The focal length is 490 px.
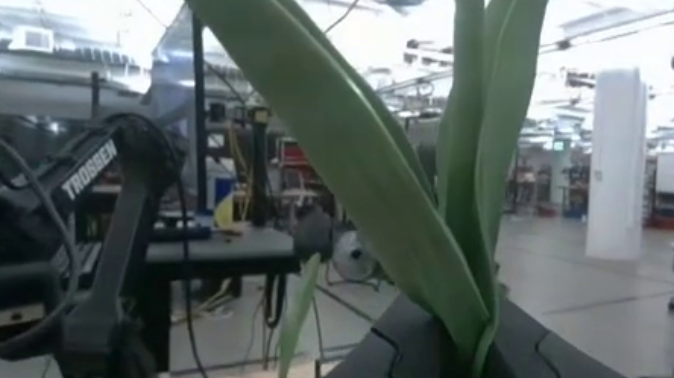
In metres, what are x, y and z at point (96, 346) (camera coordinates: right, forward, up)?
(-0.263, 0.571, -0.175)

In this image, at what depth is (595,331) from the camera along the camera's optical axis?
11.227 feet

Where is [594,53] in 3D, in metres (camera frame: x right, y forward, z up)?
(2.543, 4.616, 1.340)

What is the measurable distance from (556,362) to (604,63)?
17.755 ft

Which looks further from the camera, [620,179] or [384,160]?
[620,179]

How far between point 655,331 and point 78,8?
533.0 centimetres

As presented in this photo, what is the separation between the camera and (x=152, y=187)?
67.1 centimetres

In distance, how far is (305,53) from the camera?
0.08 metres

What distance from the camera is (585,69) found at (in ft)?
15.45

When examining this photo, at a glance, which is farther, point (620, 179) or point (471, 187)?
point (620, 179)

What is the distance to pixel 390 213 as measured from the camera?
0.08 meters

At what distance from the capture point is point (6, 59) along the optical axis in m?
4.43

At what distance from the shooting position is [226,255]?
45.76 inches

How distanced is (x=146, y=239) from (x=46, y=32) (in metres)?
4.57

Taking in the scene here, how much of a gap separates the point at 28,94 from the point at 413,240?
5.17 m

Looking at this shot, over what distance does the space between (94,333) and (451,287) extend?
59.3 centimetres

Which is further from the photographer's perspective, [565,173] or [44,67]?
[565,173]

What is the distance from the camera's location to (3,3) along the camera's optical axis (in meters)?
4.34

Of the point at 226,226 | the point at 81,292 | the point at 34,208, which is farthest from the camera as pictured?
the point at 226,226

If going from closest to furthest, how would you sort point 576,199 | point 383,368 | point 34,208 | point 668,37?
point 383,368 < point 34,208 < point 668,37 < point 576,199

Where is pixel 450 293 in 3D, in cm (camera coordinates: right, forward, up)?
(1.8, 7.7, -1.7)

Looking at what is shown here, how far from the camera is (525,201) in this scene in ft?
17.60

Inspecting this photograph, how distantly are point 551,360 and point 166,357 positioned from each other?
1.18 meters
